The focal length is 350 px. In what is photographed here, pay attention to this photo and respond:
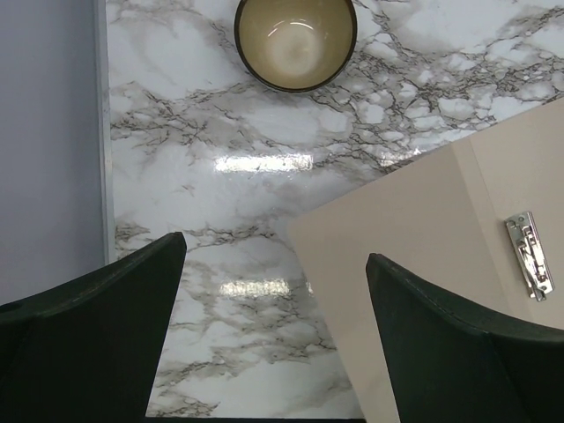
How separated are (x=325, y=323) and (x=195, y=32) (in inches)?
14.05

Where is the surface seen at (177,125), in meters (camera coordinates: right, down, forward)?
(-0.118, -0.100, 0.380)

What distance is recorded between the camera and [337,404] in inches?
16.25

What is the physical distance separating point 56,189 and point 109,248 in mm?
89

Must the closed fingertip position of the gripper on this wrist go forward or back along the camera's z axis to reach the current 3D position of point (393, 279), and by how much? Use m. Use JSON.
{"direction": "back", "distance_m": 0.038}

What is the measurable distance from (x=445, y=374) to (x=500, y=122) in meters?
0.39

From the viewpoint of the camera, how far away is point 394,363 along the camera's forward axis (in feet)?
0.37

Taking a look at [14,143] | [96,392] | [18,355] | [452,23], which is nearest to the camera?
[18,355]

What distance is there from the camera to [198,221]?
391mm

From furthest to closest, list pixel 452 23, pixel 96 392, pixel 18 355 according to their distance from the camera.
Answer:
pixel 452 23, pixel 96 392, pixel 18 355

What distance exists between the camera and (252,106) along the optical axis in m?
0.38

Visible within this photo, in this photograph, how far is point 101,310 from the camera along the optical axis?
0.289 ft

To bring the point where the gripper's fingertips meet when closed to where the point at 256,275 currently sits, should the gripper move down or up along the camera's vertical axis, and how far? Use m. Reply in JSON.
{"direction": "down", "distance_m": 0.050}

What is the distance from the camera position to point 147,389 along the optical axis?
0.12 meters

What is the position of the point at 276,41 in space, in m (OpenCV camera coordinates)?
(-0.008, -0.181, 0.358)

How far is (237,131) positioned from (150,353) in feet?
0.98

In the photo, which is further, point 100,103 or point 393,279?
point 100,103

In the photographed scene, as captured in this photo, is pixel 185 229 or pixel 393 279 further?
pixel 185 229

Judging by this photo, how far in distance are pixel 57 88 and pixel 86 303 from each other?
0.35 m

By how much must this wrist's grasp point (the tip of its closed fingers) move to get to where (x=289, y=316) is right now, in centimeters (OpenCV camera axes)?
(1.2, 9.9, 25.3)

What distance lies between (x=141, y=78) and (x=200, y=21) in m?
0.09

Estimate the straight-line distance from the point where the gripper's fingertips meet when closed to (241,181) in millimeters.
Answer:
248

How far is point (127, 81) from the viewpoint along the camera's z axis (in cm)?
37.6

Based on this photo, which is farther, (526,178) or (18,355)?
(526,178)

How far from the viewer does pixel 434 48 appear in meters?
0.37

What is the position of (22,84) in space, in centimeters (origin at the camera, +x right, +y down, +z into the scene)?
(-22.9, -11.5, 29.8)

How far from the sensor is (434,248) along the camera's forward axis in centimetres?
39.2
